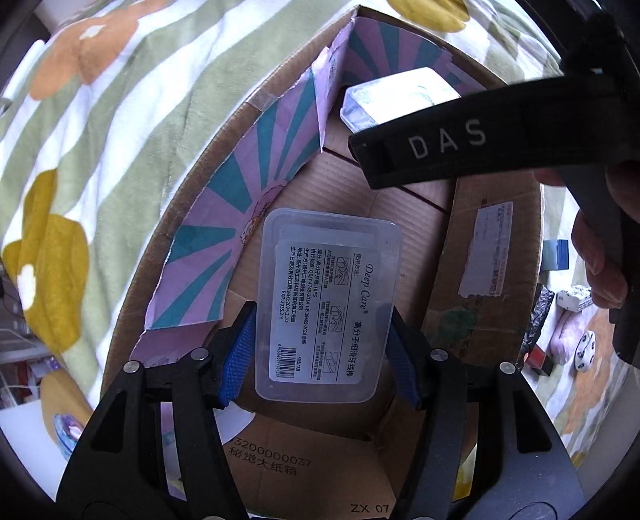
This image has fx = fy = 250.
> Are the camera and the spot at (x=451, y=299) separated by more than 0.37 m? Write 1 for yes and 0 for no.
0
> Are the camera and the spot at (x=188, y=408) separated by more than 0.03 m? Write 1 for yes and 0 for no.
1
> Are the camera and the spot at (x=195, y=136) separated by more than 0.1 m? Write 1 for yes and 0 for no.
1
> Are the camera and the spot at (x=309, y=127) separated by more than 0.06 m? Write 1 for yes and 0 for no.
1
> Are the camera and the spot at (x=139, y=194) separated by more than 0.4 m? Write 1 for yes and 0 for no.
0
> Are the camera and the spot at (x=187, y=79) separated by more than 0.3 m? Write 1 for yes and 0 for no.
0
